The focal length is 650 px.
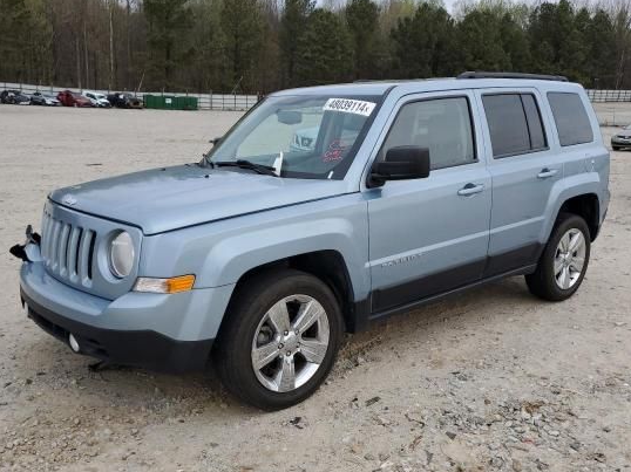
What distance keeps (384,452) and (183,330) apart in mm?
1199

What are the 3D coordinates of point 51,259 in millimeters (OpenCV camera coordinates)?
(-1545, 137, 3773)

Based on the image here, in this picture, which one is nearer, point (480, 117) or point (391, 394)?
point (391, 394)

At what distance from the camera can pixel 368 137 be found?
3.98m

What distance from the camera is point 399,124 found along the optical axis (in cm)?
417

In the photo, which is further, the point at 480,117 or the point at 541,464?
the point at 480,117

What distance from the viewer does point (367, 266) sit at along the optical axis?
3.92 m

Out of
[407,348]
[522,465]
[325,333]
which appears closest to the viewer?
[522,465]

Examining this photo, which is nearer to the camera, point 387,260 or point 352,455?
point 352,455

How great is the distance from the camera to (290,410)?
374cm

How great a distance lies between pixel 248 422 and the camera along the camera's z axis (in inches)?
142

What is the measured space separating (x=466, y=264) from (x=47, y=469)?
2.92 metres

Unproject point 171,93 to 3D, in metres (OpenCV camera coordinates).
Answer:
(-17.68, -17.61, 79.55)

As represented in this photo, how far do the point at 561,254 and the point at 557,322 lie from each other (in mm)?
686

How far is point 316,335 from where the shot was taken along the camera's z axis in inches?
150

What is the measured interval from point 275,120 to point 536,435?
2722mm

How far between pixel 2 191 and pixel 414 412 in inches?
383

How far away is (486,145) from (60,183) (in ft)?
32.2

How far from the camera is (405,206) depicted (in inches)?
160

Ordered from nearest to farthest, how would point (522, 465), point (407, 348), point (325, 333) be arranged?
point (522, 465) → point (325, 333) → point (407, 348)

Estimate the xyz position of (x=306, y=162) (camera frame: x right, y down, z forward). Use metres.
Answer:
(-0.06, -0.47, 4.10)

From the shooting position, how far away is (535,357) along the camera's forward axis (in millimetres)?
4509

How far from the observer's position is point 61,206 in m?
3.77
